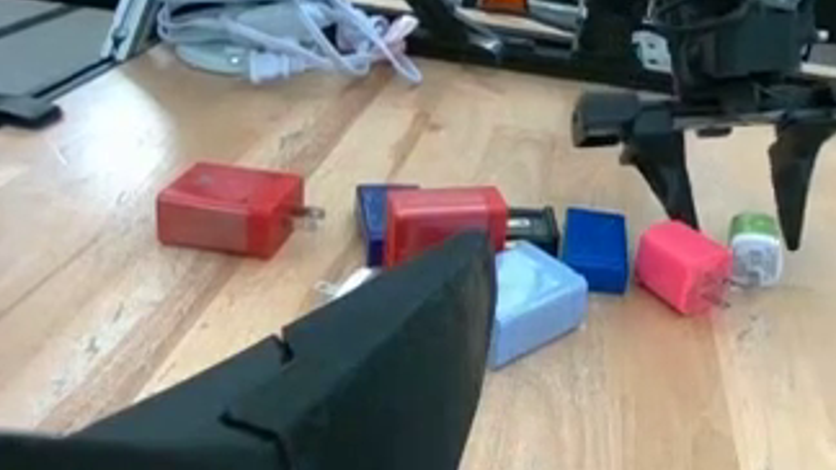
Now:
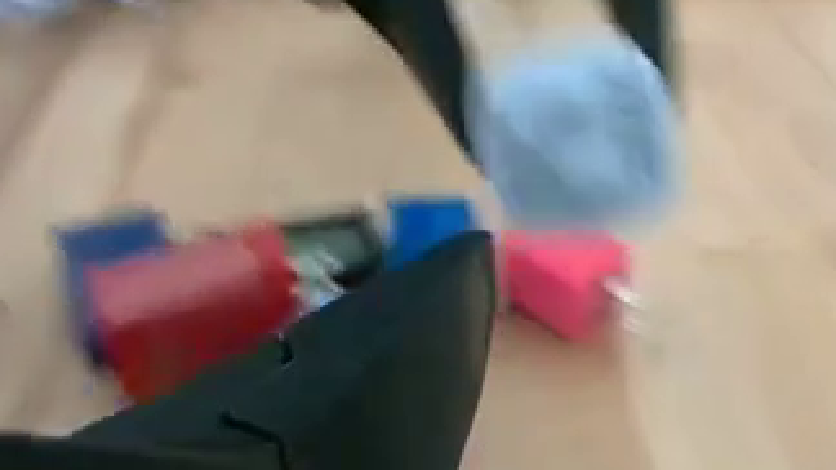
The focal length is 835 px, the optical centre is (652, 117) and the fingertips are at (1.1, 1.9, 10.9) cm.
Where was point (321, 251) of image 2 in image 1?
[518, 226]
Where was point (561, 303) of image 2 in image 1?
[677, 282]
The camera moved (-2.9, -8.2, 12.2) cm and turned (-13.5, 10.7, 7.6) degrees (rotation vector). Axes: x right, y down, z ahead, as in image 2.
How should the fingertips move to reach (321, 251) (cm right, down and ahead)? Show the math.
Same point in image 1: (518, 226)
Lens distortion: small
With the camera's turn undone = (518, 226) rotated by (13.5, -10.7, -7.6) degrees = (355, 57)
Parallax in y = 57 - 251 = -194 px
Pixels from centre = 57 - 117 = -60 px
Depth = (focal length * move down - pixels from centre * move ahead) / parallax = (835 * (-8.2) - (-60) * 12.2) / (-194) = (-6847 - (-732)) / (-194) = -6115 / (-194) = 31.5 cm
Right of the camera = (x - centre x) * depth / focal length = (321 - 652) * 31.5 / 835 = -12.5 cm
Down from the camera = (y - centre y) * depth / focal length = (251 - 117) * 31.5 / 835 = 5.1 cm
From the fingertips = (right, down, depth) - fingertips = (-12.5, 5.1, 31.5) - (1.1, 1.9, 10.9) = (-13.6, 3.2, 20.6) cm
Between the fingers? no
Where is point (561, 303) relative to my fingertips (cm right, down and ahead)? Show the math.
Same point in image 1: (677, 282)
Lens distortion: small
With the camera's turn undone = (677, 282) rotated by (13.5, -10.7, -7.6) degrees = (529, 89)
Parallax in y = 89 - 303 = -214 px
Pixels from centre = 89 - 117 = -28 px
Depth = (focal length * move down - pixels from centre * move ahead) / parallax = (835 * (-8.2) - (-28) * 12.2) / (-214) = (-6847 - (-341.6)) / (-214) = -6505.4 / (-214) = 30.4 cm
Right of the camera = (x - centre x) * depth / focal length = (561 - 652) * 30.4 / 835 = -3.3 cm
Down from the camera = (y - centre y) * depth / focal length = (303 - 117) * 30.4 / 835 = 6.8 cm
From the fingertips = (right, down, depth) - fingertips = (-3.3, 6.8, 30.4) - (1.1, 1.9, 10.9) = (-4.4, 4.9, 19.5) cm
Between the fingers? no
